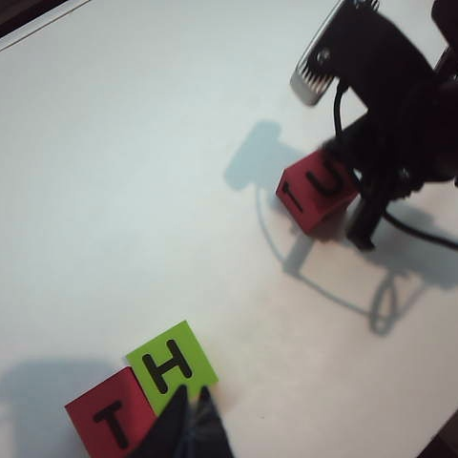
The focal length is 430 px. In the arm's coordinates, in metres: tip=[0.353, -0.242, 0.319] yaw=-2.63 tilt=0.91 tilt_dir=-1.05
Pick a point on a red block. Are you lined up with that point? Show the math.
Red block: pixel (113, 415)
Where the gripper would land if lowered vertically: (221, 412)
Gap right in the image ≈ -0.075 m
Gap up in the image ≈ -0.004 m
Image right, in the arm's axes = (cos(yaw), sin(yaw)) = (cos(-2.63), sin(-2.63)) = (-0.872, -0.490)
Image up, in the arm's axes = (-sin(yaw), cos(yaw)) = (0.490, -0.872)
Move = gap right × image right + gap up × image up = -0.075 × (-0.872, -0.490) + (-0.004) × (0.490, -0.872) = (0.063, 0.040) m
Goal = tip + move = (0.353, -0.242) + (0.063, 0.040) = (0.416, -0.202) m
Distance to move = √(0.063² + 0.040²) = 0.075 m
Lined up (within 0.02 m)? 0.075 ≥ 0.02, so no
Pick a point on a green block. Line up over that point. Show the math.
Green block: pixel (172, 360)
Where the gripper would land if lowered vertically: (221, 412)
Gap right in the image ≈ -0.037 m
Gap up in the image ≈ 0.034 m
Image right, in the arm's axes = (cos(yaw), sin(yaw)) = (cos(-2.63), sin(-2.63)) = (-0.872, -0.490)
Image up, in the arm's axes = (-sin(yaw), cos(yaw)) = (0.490, -0.872)
Move = gap right × image right + gap up × image up = -0.037 × (-0.872, -0.490) + 0.034 × (0.490, -0.872) = (0.049, -0.012) m
Goal = tip + move = (0.353, -0.242) + (0.049, -0.012) = (0.402, -0.254) m
Distance to move = √(0.049² + (-0.012)²) = 0.050 m
Lined up before the move (within 0.02 m)? 0.050 ≥ 0.02, so no
